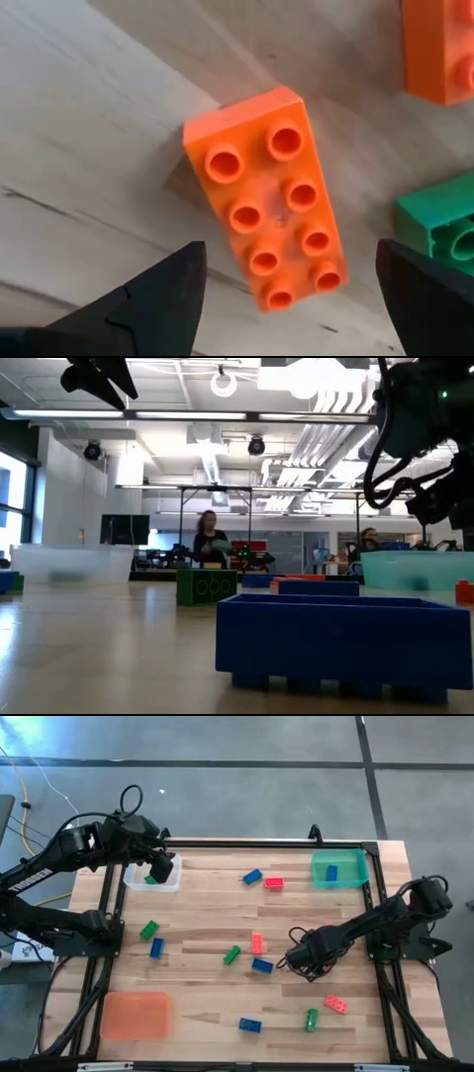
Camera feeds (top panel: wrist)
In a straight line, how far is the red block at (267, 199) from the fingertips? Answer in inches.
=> 1.0 inches
